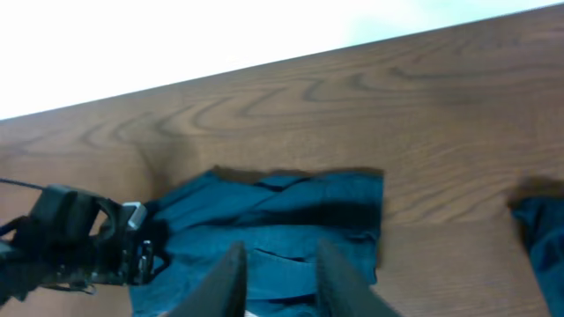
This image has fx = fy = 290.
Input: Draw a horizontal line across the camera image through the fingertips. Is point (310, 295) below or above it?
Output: below
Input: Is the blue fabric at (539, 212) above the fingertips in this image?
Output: yes
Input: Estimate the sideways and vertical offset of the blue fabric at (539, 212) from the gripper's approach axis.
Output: right: 34.1 cm; down: 15.0 cm
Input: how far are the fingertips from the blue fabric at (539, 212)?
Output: 44.3 cm
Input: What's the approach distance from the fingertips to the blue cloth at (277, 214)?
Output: 33.1 cm
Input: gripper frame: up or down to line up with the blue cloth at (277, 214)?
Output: down
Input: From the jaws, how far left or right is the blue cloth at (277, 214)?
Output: left: 0.6 cm
